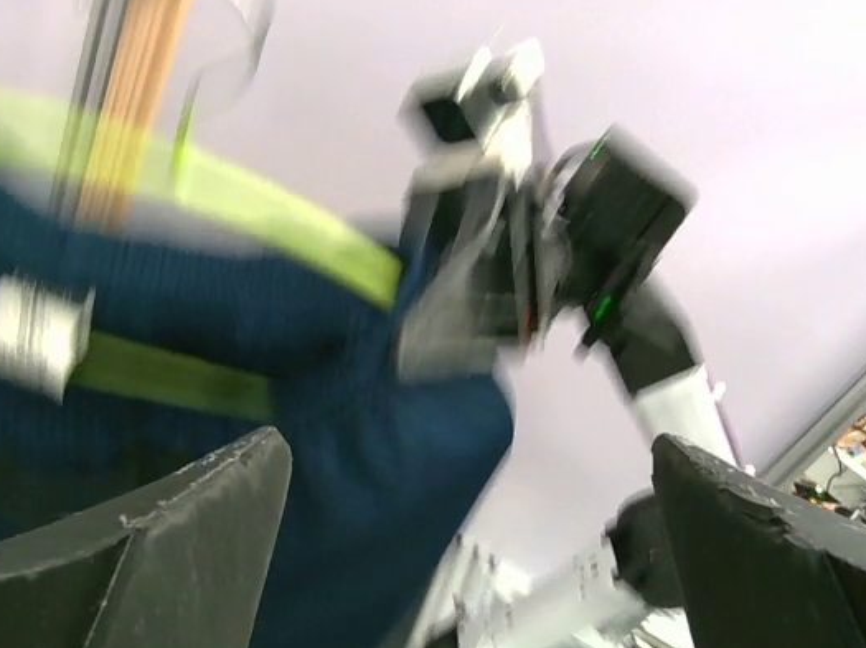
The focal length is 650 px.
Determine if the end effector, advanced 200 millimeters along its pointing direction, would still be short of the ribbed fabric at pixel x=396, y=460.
Nope.
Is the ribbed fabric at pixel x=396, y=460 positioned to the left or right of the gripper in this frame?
Should be left.
